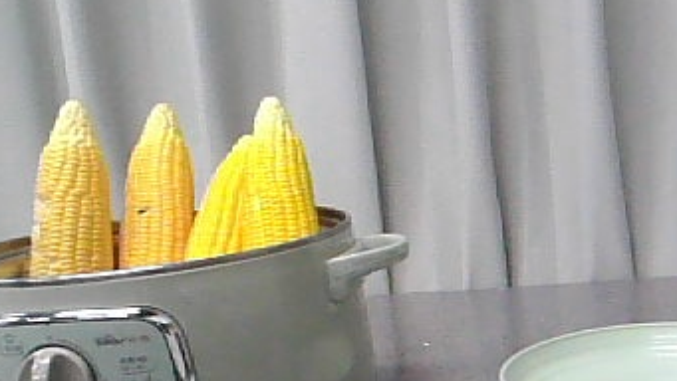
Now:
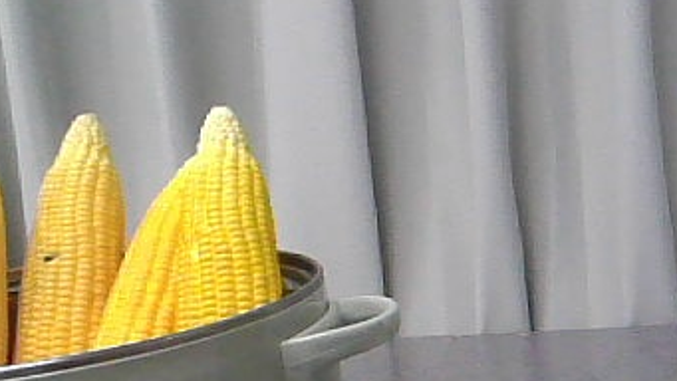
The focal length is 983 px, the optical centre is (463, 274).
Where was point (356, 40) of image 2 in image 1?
[361, 44]
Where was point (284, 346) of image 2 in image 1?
[329, 263]
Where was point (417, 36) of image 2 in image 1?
[412, 40]
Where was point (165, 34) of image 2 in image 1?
[202, 39]
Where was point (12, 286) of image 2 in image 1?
[114, 232]
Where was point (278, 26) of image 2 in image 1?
[296, 33]
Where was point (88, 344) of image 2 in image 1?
hidden
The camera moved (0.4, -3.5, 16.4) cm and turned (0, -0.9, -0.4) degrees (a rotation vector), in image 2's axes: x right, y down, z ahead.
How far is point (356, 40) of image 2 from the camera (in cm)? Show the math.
In image 1: (361, 44)
Lens distortion: small
With the camera's turn undone = (361, 44) rotated by (0, 0.9, 0.4) degrees = (378, 44)
Parallax in x = 378 − 356 = 22 px
Pixels from centre = 378 − 463 = -85 px
Depth = (focal length × move right − pixels from centre × move ahead) / parallax = (983 × 0.4 − (-85) × 16.4) / 22 = (393.2 − (-1394)) / 22 = 1787.2 / 22 = 81.2 cm
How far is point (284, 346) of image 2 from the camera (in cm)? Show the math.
In image 1: (329, 263)
Lens distortion: small
With the camera's turn undone = (329, 263) rotated by (0, 0.9, 0.4) degrees = (345, 262)
Parallax in y = 262 − 346 = -84 px
Pixels from centre = 262 − 274 = -12 px
Depth = (focal length × move down − pixels from centre × move ahead) / parallax = (983 × (-3.5) − (-12) × 16.4) / (-84) = (-3440.5 − (-196.8)) / (-84) = -3243.7 / (-84) = 38.6 cm
